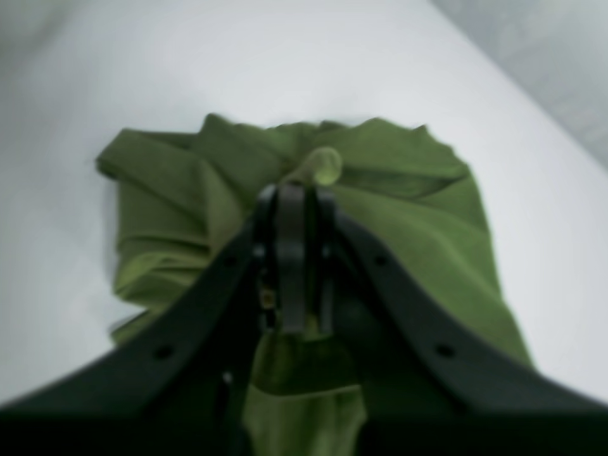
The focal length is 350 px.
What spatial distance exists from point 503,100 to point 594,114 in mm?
120

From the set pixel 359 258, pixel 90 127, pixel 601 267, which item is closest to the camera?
pixel 359 258

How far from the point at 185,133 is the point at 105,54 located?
0.102m

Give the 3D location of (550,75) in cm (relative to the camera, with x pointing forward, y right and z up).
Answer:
(43.6, 31.3, 19.4)

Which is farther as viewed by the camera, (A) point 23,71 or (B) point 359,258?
(A) point 23,71

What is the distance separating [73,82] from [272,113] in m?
0.164

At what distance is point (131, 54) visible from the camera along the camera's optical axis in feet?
0.994

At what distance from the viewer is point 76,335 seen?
227 mm

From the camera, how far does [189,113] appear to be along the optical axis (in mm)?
299

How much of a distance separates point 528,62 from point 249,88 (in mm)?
368

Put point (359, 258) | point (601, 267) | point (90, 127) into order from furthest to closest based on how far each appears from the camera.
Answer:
point (601, 267)
point (90, 127)
point (359, 258)

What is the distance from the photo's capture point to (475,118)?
15.62 inches

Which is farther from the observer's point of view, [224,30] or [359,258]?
[224,30]

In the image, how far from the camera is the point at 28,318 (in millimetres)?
223

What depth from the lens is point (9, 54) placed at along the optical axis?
0.903ft

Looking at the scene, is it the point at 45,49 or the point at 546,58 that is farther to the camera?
the point at 546,58

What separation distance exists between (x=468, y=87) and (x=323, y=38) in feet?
0.598

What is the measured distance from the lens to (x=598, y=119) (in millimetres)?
429

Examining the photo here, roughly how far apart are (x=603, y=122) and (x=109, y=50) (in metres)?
0.557

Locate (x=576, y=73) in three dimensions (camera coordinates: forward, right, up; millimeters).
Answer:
(419, 333, 189)

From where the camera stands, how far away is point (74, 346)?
0.737ft

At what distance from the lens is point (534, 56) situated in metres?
0.435

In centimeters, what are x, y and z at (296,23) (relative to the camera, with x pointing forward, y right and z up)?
(36.5, -0.8, 21.5)
